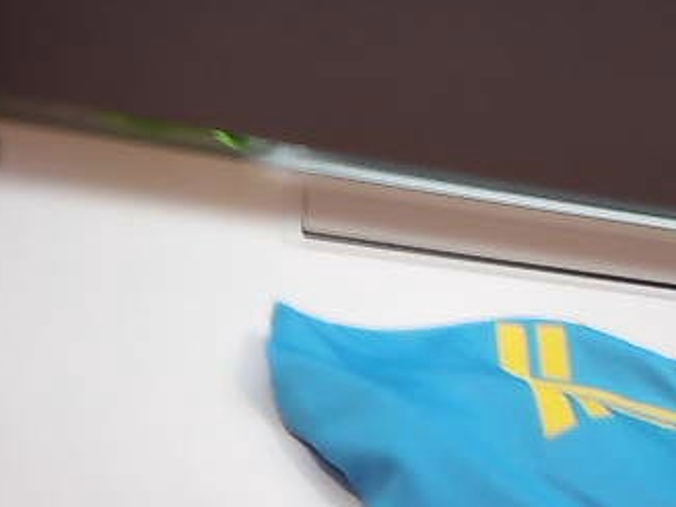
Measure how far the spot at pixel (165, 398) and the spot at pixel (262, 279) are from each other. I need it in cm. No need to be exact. 15
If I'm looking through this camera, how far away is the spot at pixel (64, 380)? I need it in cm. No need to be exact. 45
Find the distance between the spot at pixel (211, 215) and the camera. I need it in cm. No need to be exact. 67
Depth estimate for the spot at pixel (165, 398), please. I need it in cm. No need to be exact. 45
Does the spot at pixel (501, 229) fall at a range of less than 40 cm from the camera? no
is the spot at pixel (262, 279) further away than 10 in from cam yes
